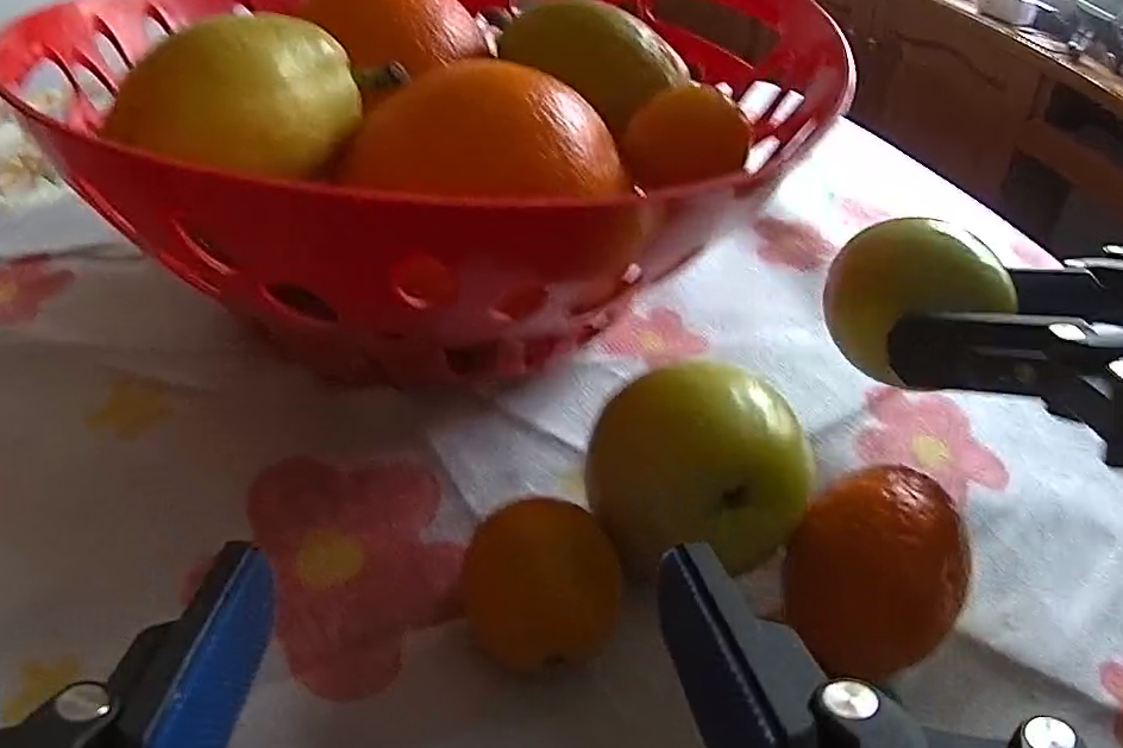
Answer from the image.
Operator: To tow the small orange at [540, 584] over to the larger orange at [878, 571], which way should the robot drag it, left or right?
Robot: right
Operator: Suppose the photo fades out column by column, beginning on the right. Is the larger orange at [878, 571] gone before the middle of the picture?
Robot: yes
